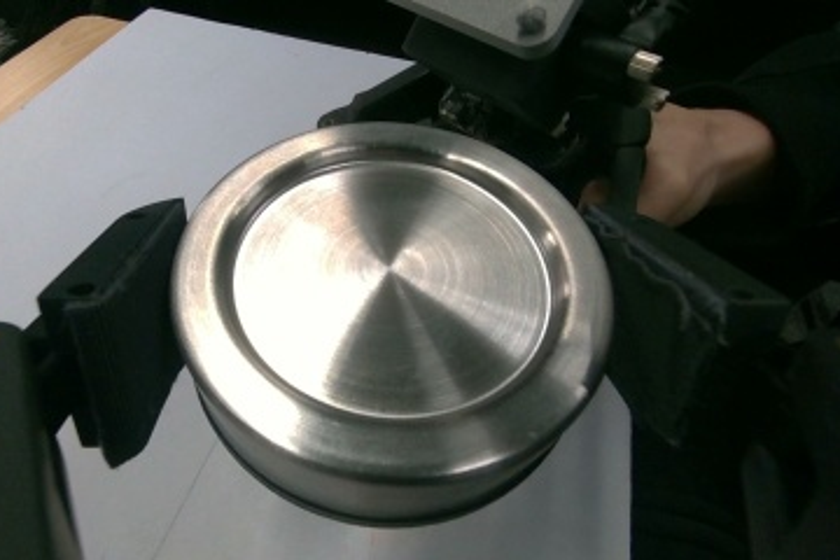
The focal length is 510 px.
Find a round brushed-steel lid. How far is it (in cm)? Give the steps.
Position in the image: (393, 295)
Opposite edges: (208, 406), (580, 220)
Size in the image = √((580 − 208)² + (406 − 220)²) = 416 px
True size ≈ 6.9 cm
Distance = focal length × true size / size in the image = 510 × 6.9 / 416 = 8.5 cm
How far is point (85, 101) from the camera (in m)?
0.43
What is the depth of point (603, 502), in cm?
24.3
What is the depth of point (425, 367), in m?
0.08
